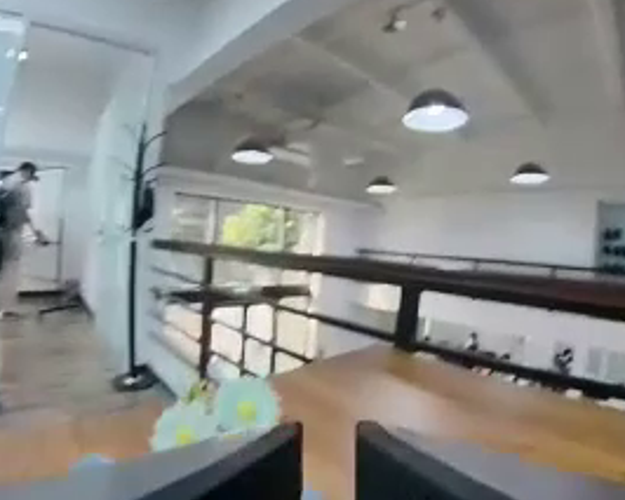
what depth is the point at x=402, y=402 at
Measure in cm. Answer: It's 59.3 centimeters away.
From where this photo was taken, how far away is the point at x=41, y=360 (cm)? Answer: That's 252.1 centimeters.
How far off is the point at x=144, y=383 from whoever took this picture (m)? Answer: 2.297 meters from the camera.
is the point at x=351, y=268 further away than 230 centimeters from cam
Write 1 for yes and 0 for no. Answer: 0
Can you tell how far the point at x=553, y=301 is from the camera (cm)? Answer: Maybe 71.2 centimeters.
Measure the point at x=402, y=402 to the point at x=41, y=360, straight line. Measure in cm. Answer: Somewhere around 316.7 centimeters.
